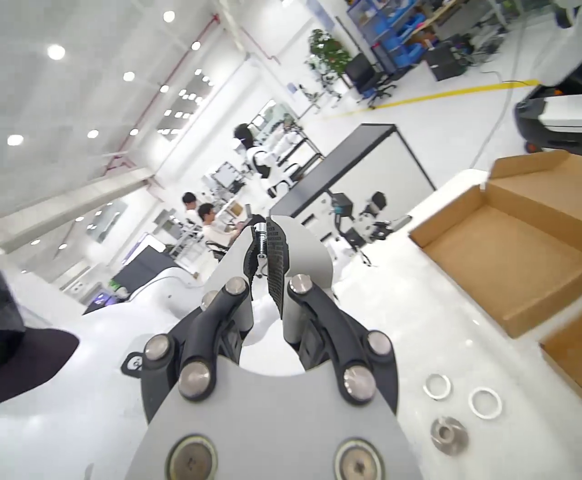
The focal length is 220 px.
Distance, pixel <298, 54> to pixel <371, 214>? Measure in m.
6.27 m.
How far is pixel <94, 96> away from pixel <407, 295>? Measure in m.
5.14 m.
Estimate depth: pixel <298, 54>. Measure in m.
5.07 m.
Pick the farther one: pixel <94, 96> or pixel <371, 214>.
Pixel <94, 96>.
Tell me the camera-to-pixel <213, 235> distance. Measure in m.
2.88 m.
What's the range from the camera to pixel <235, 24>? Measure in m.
4.40 m.
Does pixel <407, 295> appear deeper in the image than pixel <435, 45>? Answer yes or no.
No.
